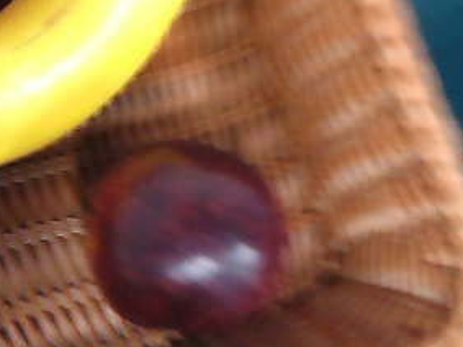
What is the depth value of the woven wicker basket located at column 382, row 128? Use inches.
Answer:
It's 9.5 inches away.
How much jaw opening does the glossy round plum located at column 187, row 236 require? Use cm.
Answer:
5.7 centimeters or so.
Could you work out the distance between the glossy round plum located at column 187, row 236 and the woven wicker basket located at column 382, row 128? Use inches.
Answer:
Looks like 3.1 inches.
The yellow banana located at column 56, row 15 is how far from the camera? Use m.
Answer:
About 0.223 meters from the camera.
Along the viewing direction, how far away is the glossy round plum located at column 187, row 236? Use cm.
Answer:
About 19.9 centimeters.
